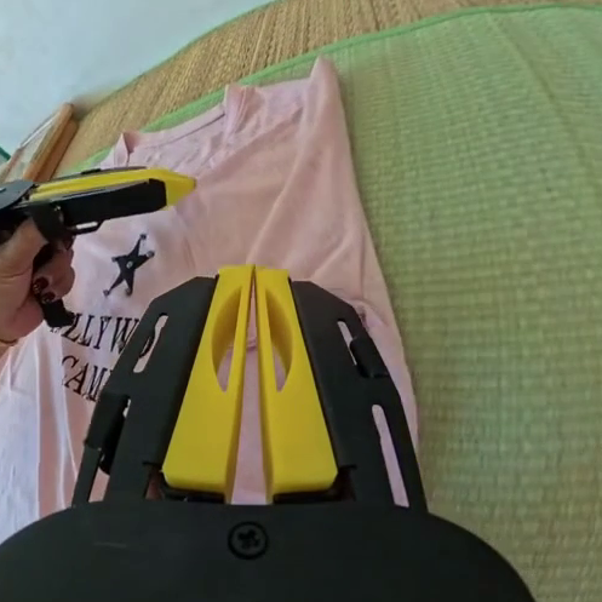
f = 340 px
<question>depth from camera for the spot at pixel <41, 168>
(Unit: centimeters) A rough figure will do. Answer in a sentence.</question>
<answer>The camera sees the spot at pixel <41, 168> at a depth of 52 cm.</answer>
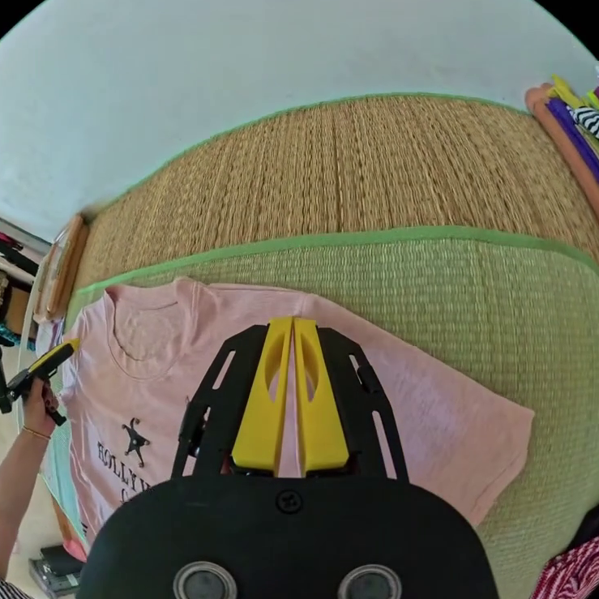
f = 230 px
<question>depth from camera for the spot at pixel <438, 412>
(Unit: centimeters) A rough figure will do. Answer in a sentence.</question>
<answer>The camera sees the spot at pixel <438, 412> at a depth of 12 cm.</answer>
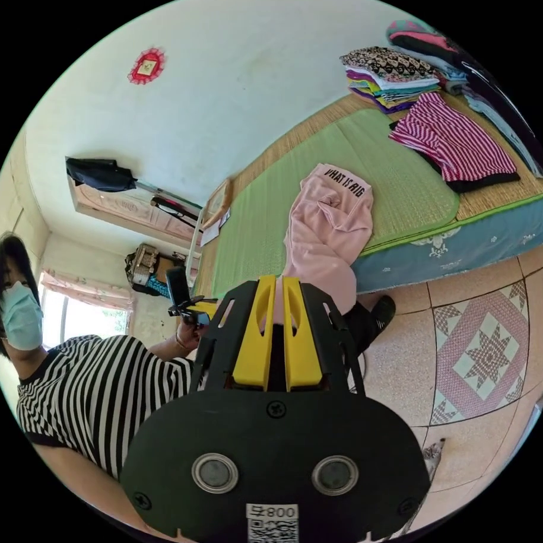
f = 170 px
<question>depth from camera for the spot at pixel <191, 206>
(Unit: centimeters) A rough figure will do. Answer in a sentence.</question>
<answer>The camera sees the spot at pixel <191, 206> at a depth of 130 cm.</answer>
